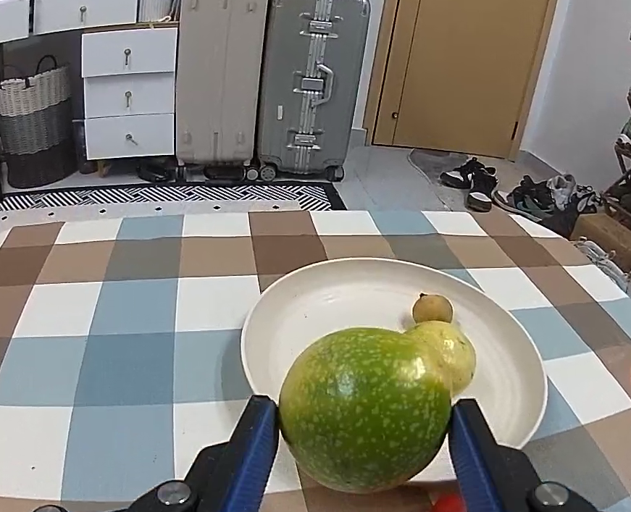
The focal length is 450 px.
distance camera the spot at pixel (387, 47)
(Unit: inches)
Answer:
around 74.9 in
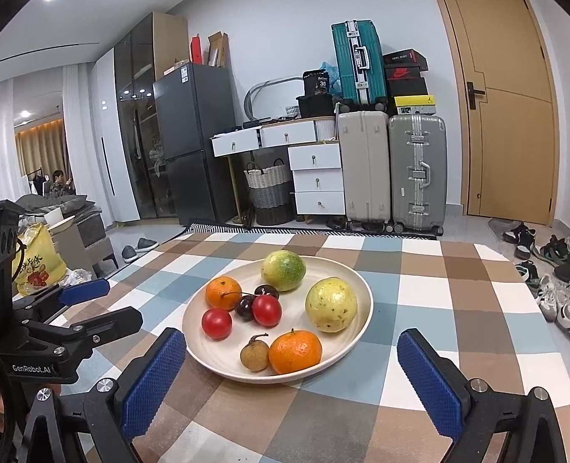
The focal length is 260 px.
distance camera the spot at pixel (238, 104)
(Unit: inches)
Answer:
around 83.0 in
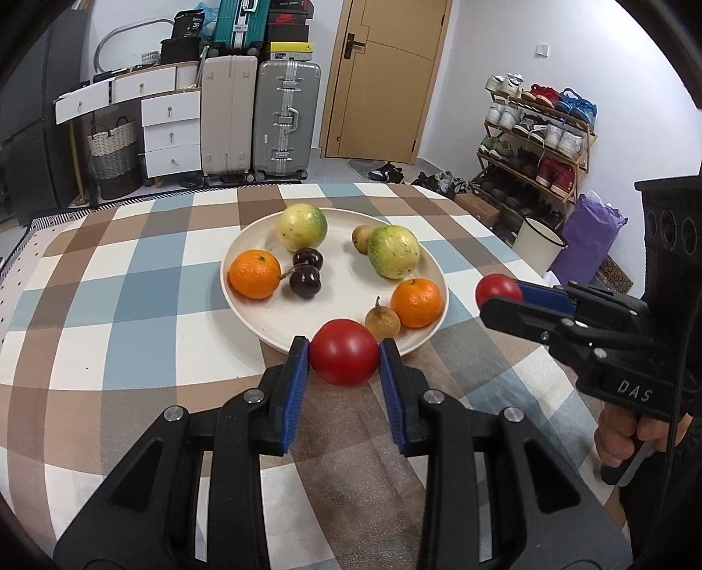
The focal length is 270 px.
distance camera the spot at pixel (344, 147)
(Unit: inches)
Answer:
around 78.9 in
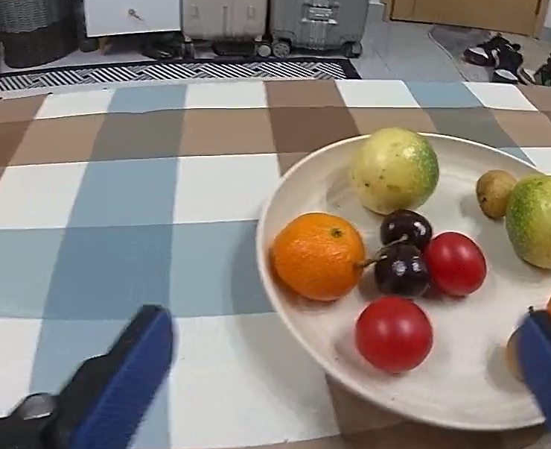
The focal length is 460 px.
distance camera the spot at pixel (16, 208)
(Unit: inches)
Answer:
around 10.0 in
